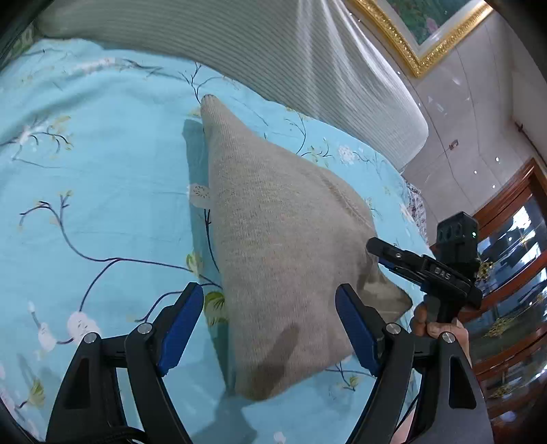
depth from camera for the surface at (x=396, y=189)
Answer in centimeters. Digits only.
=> 70.0
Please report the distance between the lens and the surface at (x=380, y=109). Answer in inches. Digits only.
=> 20.6
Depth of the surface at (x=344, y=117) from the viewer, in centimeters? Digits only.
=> 51.0
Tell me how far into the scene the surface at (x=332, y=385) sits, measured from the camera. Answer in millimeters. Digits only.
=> 177
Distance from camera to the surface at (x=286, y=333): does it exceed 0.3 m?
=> No.
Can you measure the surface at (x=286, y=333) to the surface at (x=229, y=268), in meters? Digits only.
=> 0.063
